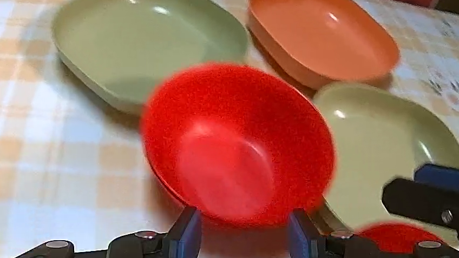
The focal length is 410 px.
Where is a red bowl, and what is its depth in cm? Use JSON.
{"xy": [233, 139], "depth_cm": 28.6}
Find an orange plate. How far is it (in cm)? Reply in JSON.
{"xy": [320, 37], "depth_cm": 40.7}
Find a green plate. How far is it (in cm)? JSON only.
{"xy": [131, 32], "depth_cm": 33.6}
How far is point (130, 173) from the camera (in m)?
0.257
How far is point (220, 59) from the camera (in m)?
0.341
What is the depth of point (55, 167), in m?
0.243
